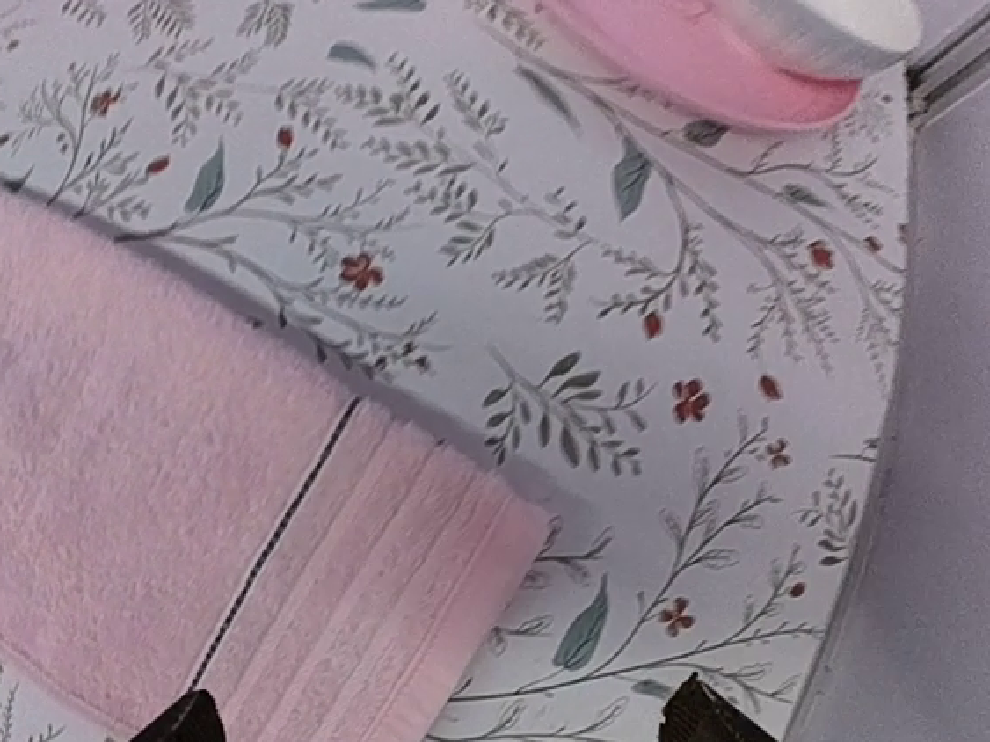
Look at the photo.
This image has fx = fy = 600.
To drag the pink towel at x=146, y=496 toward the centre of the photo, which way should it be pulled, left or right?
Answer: Right
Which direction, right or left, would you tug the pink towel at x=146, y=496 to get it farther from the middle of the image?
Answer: Left
